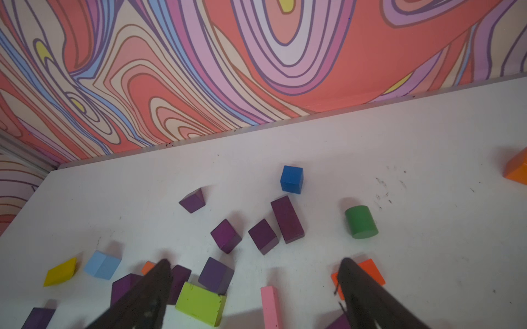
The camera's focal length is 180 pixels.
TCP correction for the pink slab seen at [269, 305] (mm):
right 16, down 135
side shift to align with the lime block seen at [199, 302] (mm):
left 72
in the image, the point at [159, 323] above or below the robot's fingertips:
below
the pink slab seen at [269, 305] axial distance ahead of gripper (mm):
56
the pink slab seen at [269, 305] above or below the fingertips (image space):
below
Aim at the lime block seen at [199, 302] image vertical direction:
down
